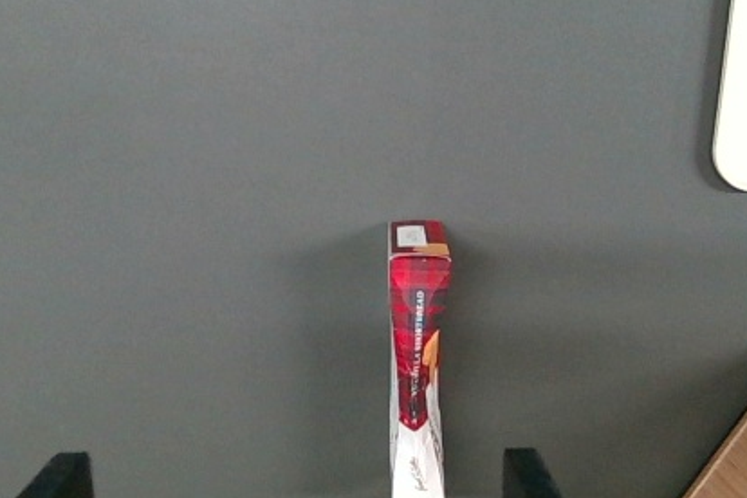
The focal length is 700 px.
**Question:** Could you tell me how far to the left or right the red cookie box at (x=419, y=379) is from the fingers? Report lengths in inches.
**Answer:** right: 2.5

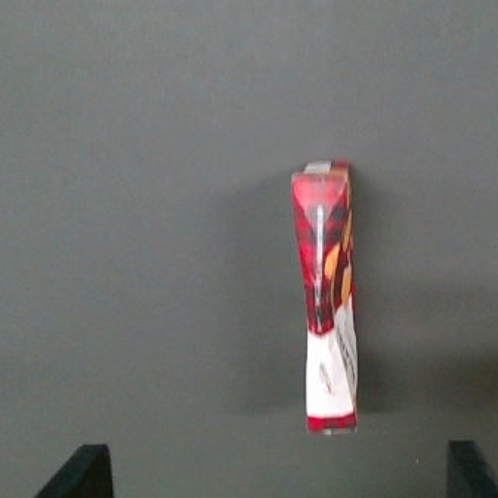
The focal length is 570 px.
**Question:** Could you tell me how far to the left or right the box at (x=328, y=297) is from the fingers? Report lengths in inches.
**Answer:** right: 0.9

